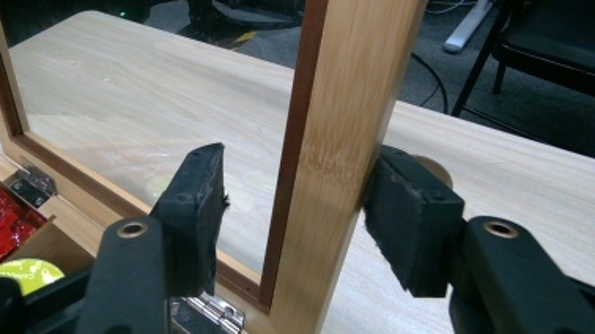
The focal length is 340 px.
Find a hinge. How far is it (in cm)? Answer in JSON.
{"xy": [33, 186], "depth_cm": 20.6}
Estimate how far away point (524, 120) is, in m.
1.16
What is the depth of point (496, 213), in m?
0.25
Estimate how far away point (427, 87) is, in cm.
131.8
